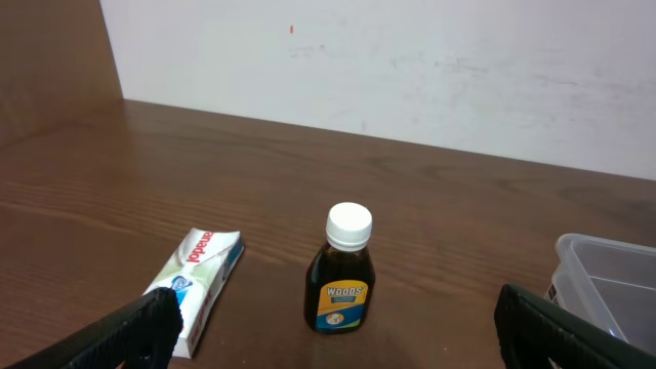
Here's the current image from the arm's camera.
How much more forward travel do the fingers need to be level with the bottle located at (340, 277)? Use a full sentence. The gripper's remaining advance to be level with the bottle located at (340, 277) is 10.9 cm.
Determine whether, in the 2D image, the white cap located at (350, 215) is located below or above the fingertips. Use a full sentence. The white cap located at (350, 215) appears above the fingertips in the 2D image.
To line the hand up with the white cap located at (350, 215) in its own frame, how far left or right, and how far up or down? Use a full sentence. To line the gripper up with the white cap located at (350, 215) in its own frame, it should move 1.3 cm to the right and 4.3 cm down.
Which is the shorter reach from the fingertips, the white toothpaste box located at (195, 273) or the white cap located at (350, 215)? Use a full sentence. Considering the white toothpaste box located at (195, 273) and the white cap located at (350, 215), the one nearest the gripper tips turns out to be the white cap.
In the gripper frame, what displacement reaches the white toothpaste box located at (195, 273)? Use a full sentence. The fingertips will meet the white toothpaste box located at (195, 273) after a gripper-frame move of 11.0 cm to the left, 11.0 cm down and 13.9 cm forward.
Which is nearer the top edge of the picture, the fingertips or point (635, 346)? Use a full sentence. The fingertips are closer to the top edge than point (635, 346).
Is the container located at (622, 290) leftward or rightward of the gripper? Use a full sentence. Compared with the jaws, the container located at (622, 290) is off to the right.
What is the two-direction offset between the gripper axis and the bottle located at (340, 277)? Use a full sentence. To center the bottle located at (340, 277) on the tool axis, the gripper moves 0.7 cm to the right and 8.7 cm down.
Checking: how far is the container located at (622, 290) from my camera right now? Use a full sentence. Seen from the camera, the container located at (622, 290) lies at a depth of 25.2 cm.
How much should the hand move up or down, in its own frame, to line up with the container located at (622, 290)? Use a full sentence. In the tool frame, the vertical correction needed to align with the container located at (622, 290) is 11.1 cm down.
